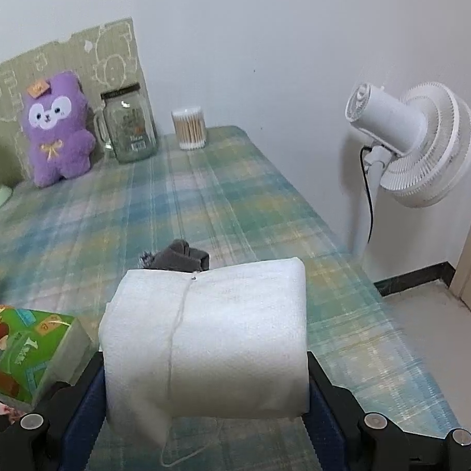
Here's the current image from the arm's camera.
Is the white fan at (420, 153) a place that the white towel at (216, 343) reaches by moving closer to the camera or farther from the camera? Farther.
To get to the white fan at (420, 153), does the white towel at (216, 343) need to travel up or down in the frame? Up.
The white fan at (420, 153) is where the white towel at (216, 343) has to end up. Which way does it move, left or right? Right.
